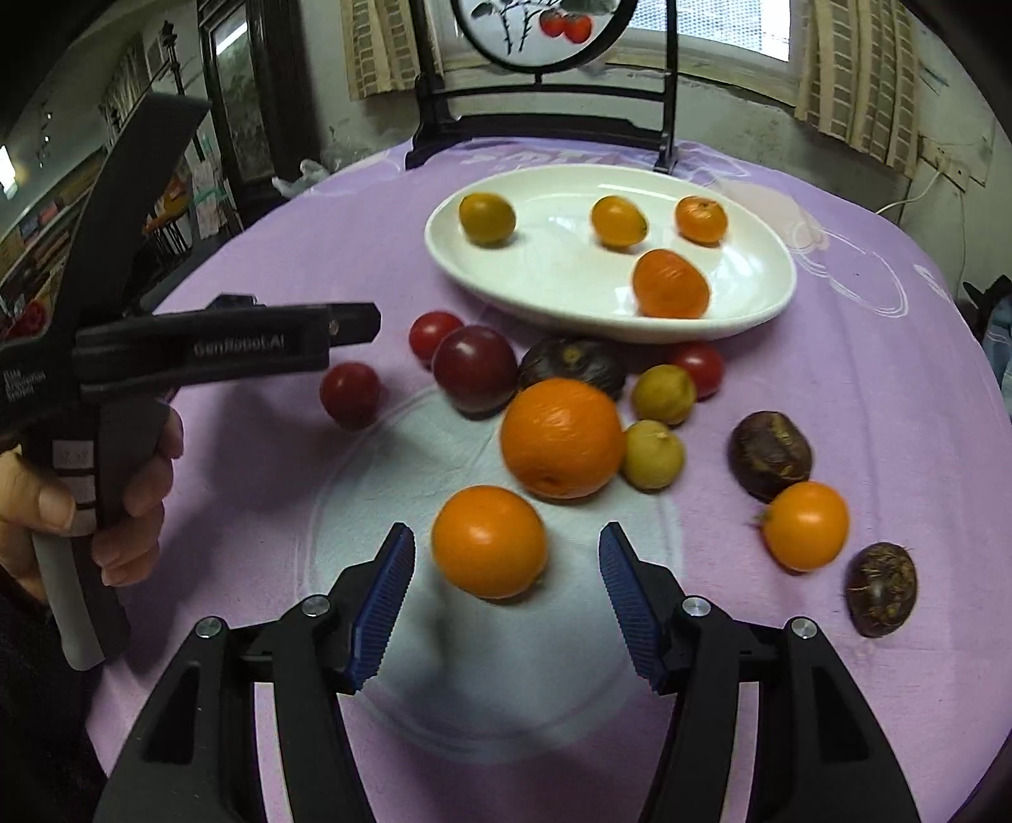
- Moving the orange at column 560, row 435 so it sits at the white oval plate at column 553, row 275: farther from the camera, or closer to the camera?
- Farther
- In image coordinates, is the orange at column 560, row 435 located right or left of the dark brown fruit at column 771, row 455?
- Left
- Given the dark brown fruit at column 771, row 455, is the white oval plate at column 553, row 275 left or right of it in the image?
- Left
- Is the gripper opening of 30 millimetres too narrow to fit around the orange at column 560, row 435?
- Yep
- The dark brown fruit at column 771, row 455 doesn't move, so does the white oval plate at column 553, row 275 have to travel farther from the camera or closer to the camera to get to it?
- Closer
